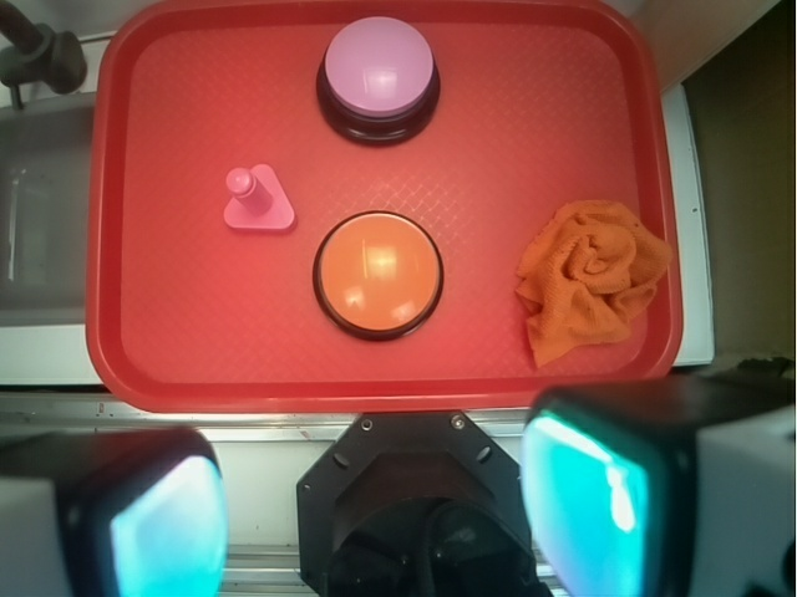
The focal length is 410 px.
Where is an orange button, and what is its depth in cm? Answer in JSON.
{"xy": [377, 275], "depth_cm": 24.3}
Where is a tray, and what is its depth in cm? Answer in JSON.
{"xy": [125, 360], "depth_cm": 26.6}
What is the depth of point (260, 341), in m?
0.27
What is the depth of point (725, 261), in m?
0.28
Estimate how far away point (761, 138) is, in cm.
23.9
